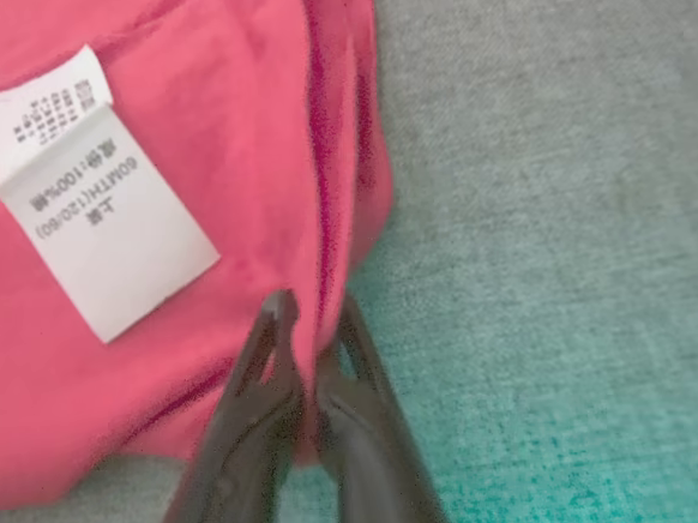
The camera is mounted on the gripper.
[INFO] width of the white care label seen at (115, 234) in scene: 2.5 cm
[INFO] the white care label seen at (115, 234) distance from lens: 10.1 cm
